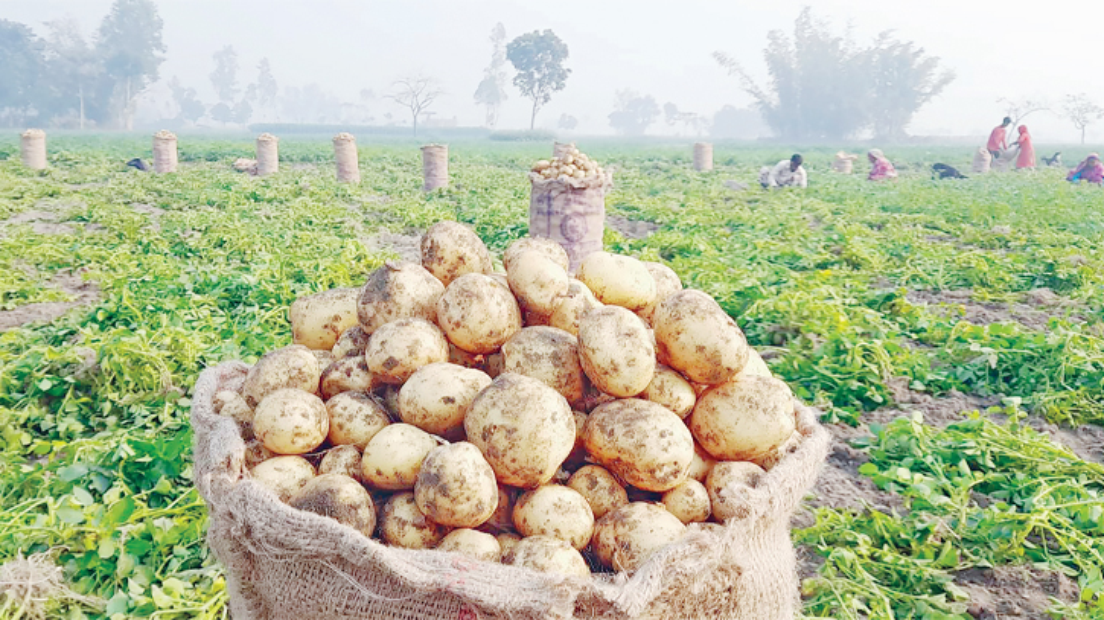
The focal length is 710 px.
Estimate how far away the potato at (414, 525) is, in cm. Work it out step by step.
Endpoints: (379, 529), (447, 529)
Physical size ~ 19.1 cm
Size in pixels = 447 - 379 = 68 px
Distance = focal length * physical size / size in pixels = 710 * 19.1 / 68 = 199.4 cm
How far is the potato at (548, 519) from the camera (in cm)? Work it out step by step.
Endpoints: (514, 506), (594, 526)
Physical size ~ 23.3 cm
Size in pixels = sqrt((594 - 514)**2 + (526 - 506)**2) = 82 px
Distance = focal length * physical size / size in pixels = 710 * 23.3 / 82 = 201.7 cm
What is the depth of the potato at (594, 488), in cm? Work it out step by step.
Endpoints: (580, 467), (615, 508)
Physical size ~ 16.4 cm
Size in pixels = sqrt((615 - 580)**2 + (508 - 467)**2) = 54 px
Distance = focal length * physical size / size in pixels = 710 * 16.4 / 54 = 215.6 cm
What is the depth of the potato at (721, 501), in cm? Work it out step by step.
Endpoints: (755, 463), (715, 520)
Physical size ~ 20.8 cm
Size in pixels = sqrt((755 - 715)**2 + (520 - 463)**2) = 70 px
Distance = focal length * physical size / size in pixels = 710 * 20.8 / 70 = 211.0 cm
